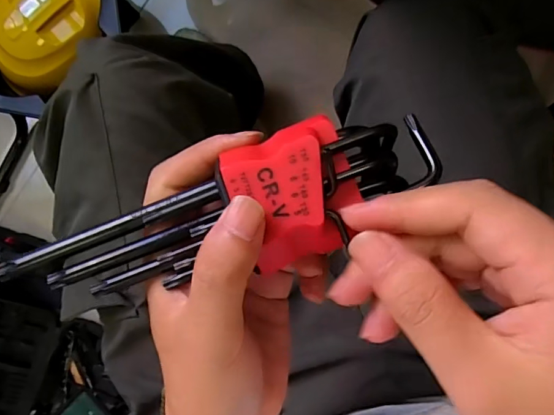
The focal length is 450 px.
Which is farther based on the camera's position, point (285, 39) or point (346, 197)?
point (285, 39)

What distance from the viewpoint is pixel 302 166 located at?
0.555ft

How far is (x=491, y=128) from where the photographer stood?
1.224 ft

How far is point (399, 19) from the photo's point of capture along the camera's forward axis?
39.2 centimetres

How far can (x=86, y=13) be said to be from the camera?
724 millimetres

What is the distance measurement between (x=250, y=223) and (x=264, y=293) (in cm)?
7.2

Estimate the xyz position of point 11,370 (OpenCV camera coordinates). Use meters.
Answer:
(-0.537, 0.331, 0.881)

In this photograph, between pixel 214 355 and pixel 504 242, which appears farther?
pixel 214 355

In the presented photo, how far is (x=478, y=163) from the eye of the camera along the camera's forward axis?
36.9 cm

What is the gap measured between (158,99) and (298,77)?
0.50 metres

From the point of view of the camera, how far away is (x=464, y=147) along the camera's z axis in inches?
14.50

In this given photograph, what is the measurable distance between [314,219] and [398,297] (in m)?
0.04

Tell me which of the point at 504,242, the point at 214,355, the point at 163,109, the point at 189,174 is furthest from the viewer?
the point at 163,109

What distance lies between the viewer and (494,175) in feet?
1.22

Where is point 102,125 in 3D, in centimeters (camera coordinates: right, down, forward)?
(-13.8, -6.5, 34.7)

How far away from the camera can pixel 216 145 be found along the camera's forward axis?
19.0 cm

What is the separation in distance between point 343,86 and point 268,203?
304 mm

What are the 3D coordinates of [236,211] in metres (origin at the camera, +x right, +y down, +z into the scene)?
(-0.015, 0.001, 0.160)

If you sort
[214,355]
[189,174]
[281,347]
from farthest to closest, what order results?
1. [281,347]
2. [189,174]
3. [214,355]

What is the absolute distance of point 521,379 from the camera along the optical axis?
5.37 inches

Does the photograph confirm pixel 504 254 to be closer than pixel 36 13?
Yes

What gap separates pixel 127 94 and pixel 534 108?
334 millimetres

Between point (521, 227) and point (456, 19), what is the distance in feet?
0.96
